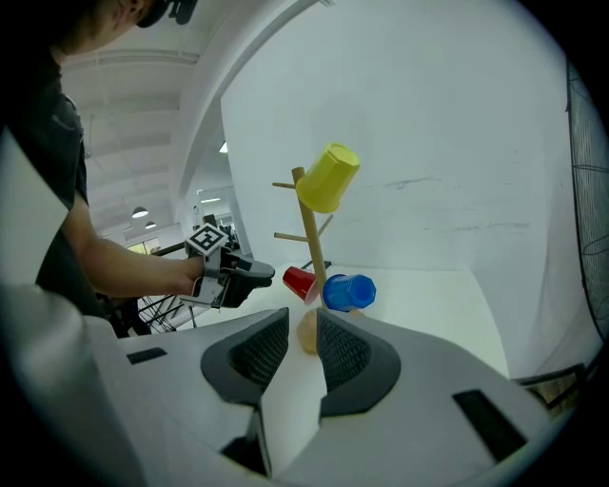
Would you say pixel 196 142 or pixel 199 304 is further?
pixel 196 142

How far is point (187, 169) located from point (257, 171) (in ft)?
7.059

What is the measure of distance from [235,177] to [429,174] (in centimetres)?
108.8

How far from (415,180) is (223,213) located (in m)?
5.098

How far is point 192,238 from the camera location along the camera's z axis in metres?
0.244

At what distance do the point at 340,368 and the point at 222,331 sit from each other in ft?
0.252

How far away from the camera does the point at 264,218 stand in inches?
33.55

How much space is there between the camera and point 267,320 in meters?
0.085

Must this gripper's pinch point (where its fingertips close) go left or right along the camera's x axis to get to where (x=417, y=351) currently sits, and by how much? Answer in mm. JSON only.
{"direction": "right", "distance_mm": 59}

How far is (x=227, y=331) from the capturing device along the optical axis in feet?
0.211

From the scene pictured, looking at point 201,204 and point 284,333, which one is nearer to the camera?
point 284,333

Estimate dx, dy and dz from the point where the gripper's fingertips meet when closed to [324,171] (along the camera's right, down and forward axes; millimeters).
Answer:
(31, -136, 54)

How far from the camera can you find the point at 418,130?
0.285 meters

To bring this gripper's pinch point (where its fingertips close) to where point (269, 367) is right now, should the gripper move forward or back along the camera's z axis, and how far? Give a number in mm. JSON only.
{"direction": "back", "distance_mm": 31}

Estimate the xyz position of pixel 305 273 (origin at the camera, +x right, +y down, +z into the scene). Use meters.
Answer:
(0.005, 0.072, 0.313)

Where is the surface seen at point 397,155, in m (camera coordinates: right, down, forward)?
(0.282, -0.258, 0.351)

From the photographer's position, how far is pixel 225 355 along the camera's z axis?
0.151ft

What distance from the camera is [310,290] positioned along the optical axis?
0.927 feet

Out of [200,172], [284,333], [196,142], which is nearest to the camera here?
[284,333]

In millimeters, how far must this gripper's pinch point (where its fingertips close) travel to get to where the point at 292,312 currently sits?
324

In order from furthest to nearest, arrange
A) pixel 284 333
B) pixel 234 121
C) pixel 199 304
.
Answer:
pixel 234 121 → pixel 199 304 → pixel 284 333

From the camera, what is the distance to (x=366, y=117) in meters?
0.358

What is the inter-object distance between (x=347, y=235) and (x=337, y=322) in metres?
0.489

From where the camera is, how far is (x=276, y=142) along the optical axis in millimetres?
616

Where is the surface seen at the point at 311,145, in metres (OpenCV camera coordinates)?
(0.032, -0.386, 0.514)

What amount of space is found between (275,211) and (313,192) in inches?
24.21

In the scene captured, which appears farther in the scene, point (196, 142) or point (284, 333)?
point (196, 142)
